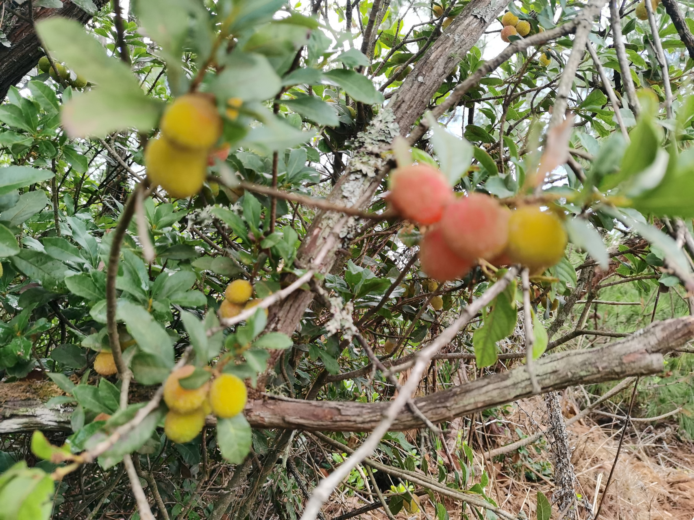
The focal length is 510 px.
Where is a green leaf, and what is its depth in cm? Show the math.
Location: (107, 78)
Edge pixels: (47, 18), (139, 129)
Size in the image = sqrt((139 - 47)^2 + (129 - 18)^2) = 144 px
True size ≈ 4.4 cm
Depth = focal length * true size / size in the image = 510 * 4.4 / 144 = 15.6 cm
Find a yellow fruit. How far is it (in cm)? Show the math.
Location: (535, 237)
Edge pixels: (518, 209), (551, 265)
Size in the image = sqrt((551 - 518)^2 + (265 - 209)^2) = 65 px
True size ≈ 2.3 cm
Depth = focal length * true size / size in the image = 510 * 2.3 / 65 = 18.0 cm
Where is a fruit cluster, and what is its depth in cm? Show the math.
Location: (472, 226)
Edge pixels: (388, 199), (562, 256)
Size in the image = sqrt((562 - 388)^2 + (256 - 199)^2) = 183 px
True size ≈ 6.6 cm
Depth = focal length * true size / size in the image = 510 * 6.6 / 183 = 18.4 cm
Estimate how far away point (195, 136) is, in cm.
15.2
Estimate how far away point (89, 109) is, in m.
0.146
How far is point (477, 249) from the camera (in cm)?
17.8
